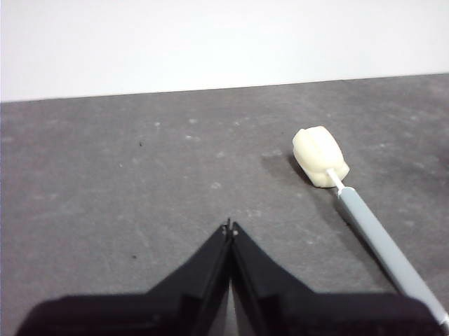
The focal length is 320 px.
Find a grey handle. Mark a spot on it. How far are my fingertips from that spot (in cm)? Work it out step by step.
Where the fingertips would meet: pixel (229, 232), depth ≈ 13.3 cm
Grey handle: pixel (400, 269), depth ≈ 26.6 cm
Forward = object depth - fingertip depth = 26.6 - 13.3 = 13.3 cm
Right of the fingertips ≈ 14.2 cm
Down from the fingertips ≈ 5.7 cm
Straight-line distance = √(forward² + right² + down²) = √(13.3² + 14.2² + 5.7²) = 20.3 cm
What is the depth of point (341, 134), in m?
0.54
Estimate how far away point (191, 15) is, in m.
0.67
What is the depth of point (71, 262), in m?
0.29
